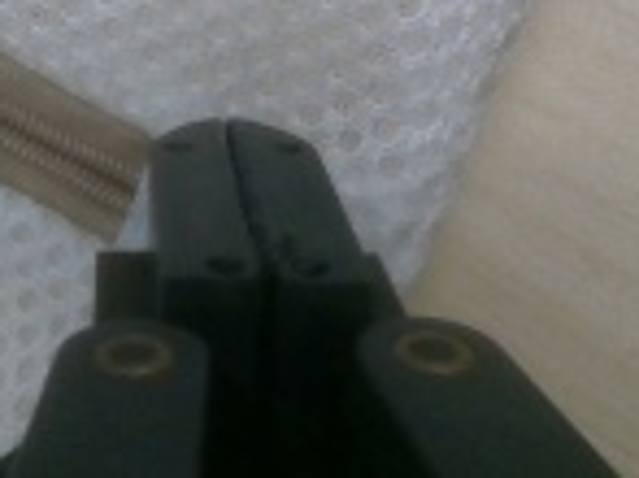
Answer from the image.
- pixel x=502, y=110 depth (from camera): 0.11 m
- pixel x=232, y=154 to pixel x=532, y=167 dist: 0.04 m
- camera-to-pixel x=232, y=154 distance: 0.09 m
- pixel x=532, y=167 z-depth: 0.11 m
